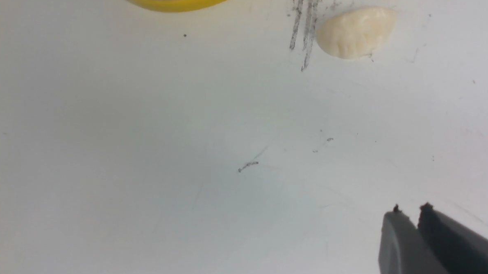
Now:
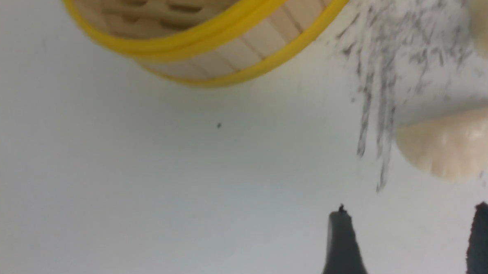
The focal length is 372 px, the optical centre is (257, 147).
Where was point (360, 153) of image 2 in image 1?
[291, 48]
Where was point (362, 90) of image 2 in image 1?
[295, 9]
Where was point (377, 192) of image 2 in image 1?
[301, 71]
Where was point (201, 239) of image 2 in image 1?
[163, 119]
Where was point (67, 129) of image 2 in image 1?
[54, 49]
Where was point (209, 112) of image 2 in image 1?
[180, 29]
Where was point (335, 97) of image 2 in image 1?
[277, 14]
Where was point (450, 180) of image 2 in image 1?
[349, 60]
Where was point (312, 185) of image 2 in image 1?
[255, 72]
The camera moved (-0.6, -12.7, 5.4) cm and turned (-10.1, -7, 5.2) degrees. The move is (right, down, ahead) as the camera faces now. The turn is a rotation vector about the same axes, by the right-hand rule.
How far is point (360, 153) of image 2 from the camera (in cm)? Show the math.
Same point in image 1: (291, 48)
Lens distortion: small
Without the rotation = (291, 48) rotated by (10.1, 7, -5.2) degrees = (328, -34)
Shift in y = -34 - 153 = -187 px
Pixels from centre = -34 - 147 = -181 px
Depth = (focal length * move down - pixels from centre * move ahead) / shift = (372 * (-12.7) - (-181) * 5.4) / (-187) = (-4724.4 - (-977.4)) / (-187) = -3747 / (-187) = 20.0 cm
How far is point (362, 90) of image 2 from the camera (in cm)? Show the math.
Same point in image 1: (295, 9)
Lens distortion: small
Without the rotation = (295, 9) rotated by (10.1, 7, -5.2) degrees = (330, -81)
Shift in y = -81 - 90 = -171 px
Pixels from centre = -81 - 147 = -228 px
Depth = (focal length * move down - pixels from centre * move ahead) / shift = (372 * (-12.7) - (-228) * 5.4) / (-171) = (-4724.4 - (-1231.2)) / (-171) = -3493.2 / (-171) = 20.4 cm
